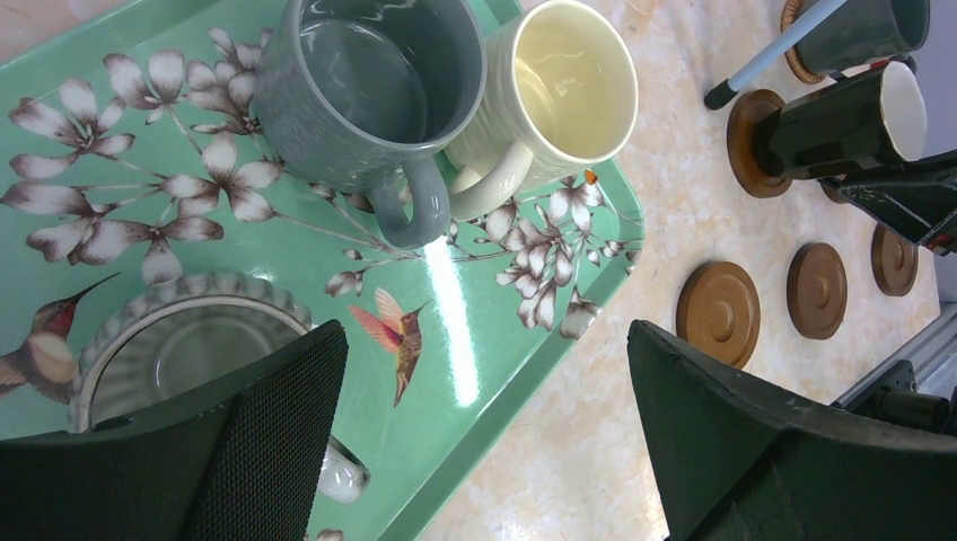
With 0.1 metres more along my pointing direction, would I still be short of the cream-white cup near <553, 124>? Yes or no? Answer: Yes
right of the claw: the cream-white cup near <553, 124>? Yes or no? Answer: Yes
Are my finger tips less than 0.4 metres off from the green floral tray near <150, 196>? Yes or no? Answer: Yes
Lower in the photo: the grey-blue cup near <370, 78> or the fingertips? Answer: The fingertips
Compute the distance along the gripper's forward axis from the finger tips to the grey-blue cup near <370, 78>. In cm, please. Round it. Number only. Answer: 19
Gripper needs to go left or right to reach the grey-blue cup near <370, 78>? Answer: left
